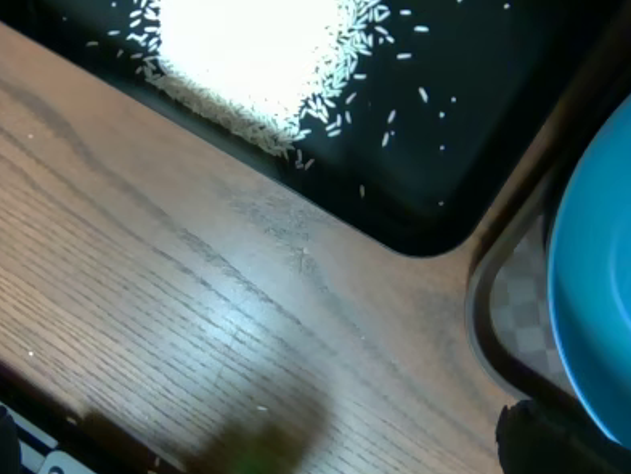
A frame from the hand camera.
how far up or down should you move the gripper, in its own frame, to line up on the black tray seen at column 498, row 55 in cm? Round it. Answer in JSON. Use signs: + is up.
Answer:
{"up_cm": 5}
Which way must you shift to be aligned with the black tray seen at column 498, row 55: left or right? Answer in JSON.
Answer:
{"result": "right"}
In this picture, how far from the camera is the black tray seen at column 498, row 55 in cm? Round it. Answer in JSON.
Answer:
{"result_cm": 24}
